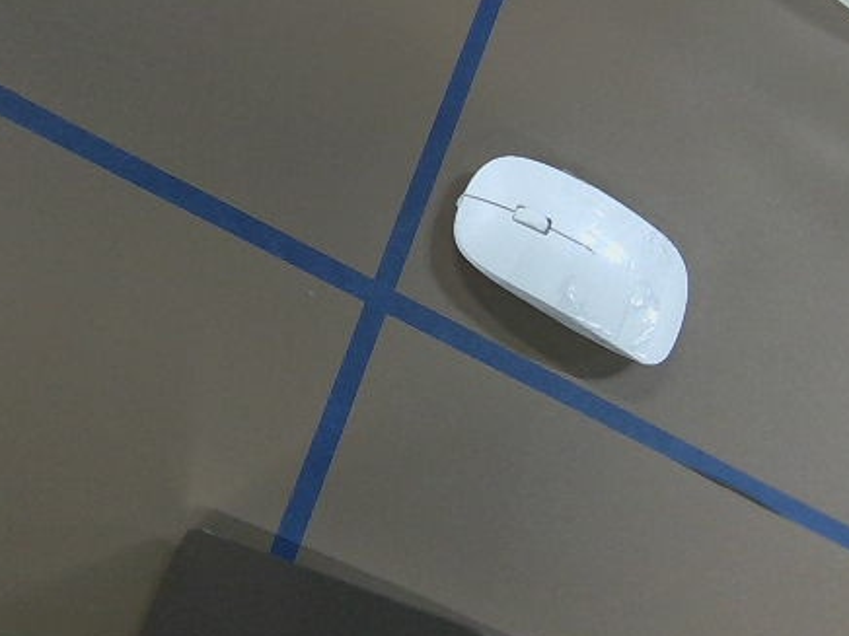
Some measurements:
The longest side of the mouse at (x=555, y=240) is approximately 11.0 centimetres.
